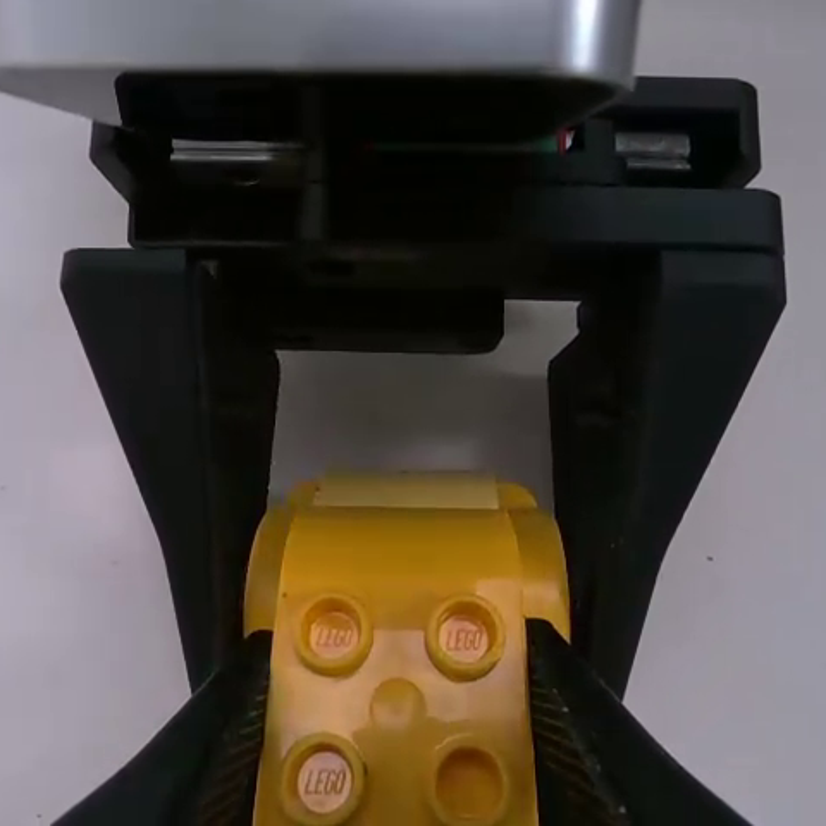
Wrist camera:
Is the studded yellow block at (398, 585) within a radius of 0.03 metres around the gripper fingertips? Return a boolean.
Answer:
True
